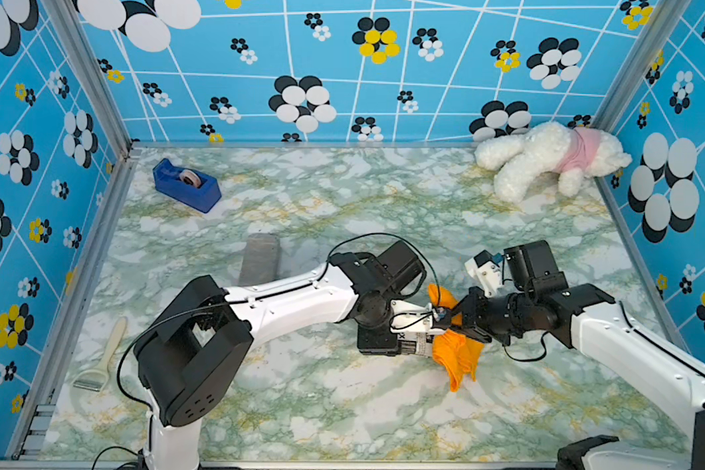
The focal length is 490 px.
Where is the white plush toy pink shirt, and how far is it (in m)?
(571, 154), 1.081 m
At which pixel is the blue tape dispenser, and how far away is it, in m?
(201, 193), 1.066 m
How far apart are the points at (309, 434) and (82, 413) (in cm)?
39.1
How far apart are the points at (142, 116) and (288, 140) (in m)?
0.366
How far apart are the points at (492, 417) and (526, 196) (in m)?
0.492
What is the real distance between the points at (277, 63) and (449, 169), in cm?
47.7
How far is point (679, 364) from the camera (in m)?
0.492
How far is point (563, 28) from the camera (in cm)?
101.2
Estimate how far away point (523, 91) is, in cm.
115.0
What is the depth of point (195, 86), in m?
1.144
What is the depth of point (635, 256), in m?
1.072
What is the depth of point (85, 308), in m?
0.967
